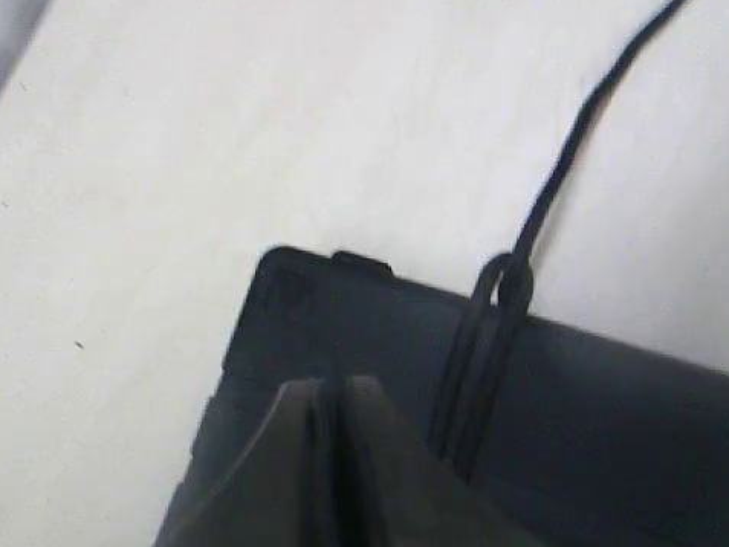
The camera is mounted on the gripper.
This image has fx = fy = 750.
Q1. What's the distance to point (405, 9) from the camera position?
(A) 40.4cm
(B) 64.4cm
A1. A

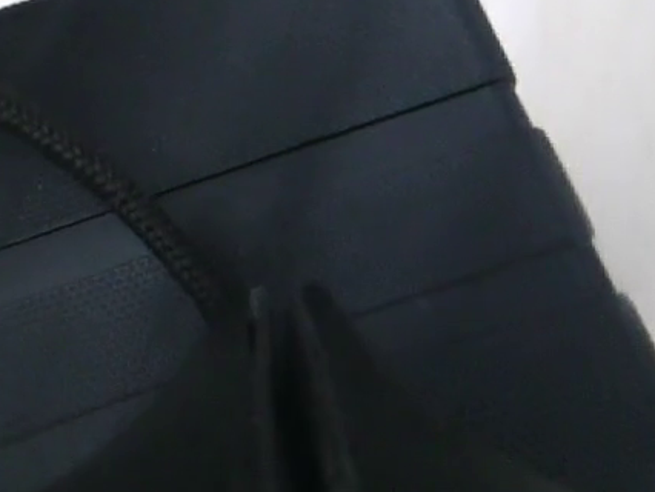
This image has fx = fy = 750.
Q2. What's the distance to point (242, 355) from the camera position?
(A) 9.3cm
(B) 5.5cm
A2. A

